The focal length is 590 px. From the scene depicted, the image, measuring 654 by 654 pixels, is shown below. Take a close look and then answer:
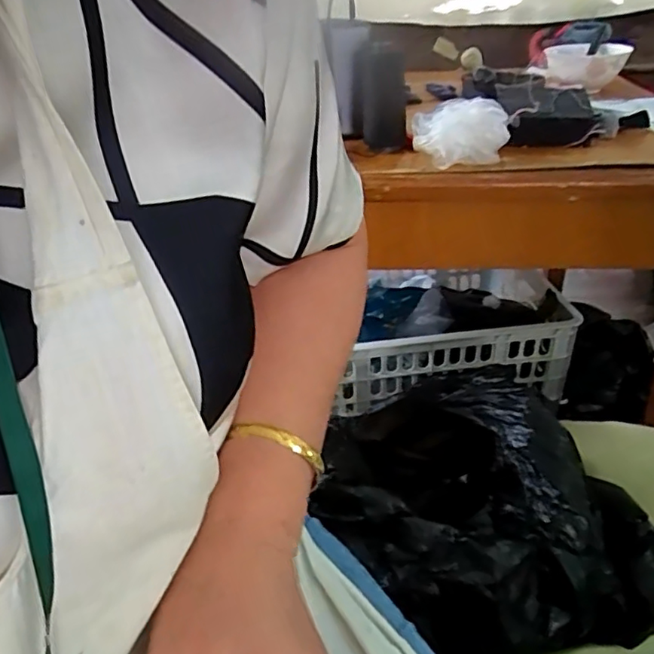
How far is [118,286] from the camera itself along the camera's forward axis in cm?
16.9

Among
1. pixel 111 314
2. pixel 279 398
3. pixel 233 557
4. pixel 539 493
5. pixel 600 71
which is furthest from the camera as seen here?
pixel 600 71

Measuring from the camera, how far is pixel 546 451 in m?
0.645

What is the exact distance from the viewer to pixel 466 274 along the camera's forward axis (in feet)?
4.013

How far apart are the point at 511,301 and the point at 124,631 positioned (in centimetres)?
98.3

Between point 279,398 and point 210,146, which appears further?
point 279,398

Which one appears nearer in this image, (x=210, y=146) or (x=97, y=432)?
(x=97, y=432)

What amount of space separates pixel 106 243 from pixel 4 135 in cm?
3.7

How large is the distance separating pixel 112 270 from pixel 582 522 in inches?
23.02

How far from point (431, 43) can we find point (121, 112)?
1117mm

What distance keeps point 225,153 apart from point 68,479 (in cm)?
11.9

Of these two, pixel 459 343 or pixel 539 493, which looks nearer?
pixel 539 493

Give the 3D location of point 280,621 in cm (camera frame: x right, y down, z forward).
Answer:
(-1.9, 12.0, 24.1)

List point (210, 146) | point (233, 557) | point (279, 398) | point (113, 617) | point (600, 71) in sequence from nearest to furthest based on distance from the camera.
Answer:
point (210, 146) < point (113, 617) < point (233, 557) < point (279, 398) < point (600, 71)

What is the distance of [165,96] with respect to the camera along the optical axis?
189 millimetres

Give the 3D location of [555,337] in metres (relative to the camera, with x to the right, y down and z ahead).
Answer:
(0.368, 0.018, 0.947)

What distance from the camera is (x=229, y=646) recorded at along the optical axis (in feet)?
0.742

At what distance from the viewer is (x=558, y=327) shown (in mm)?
918

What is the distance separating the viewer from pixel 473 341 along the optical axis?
3.036 feet

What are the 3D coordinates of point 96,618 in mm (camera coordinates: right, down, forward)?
(-86, 109, 220)

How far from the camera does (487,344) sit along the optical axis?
0.937 m

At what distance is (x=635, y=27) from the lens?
1137 mm

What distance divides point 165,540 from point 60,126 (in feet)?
0.508
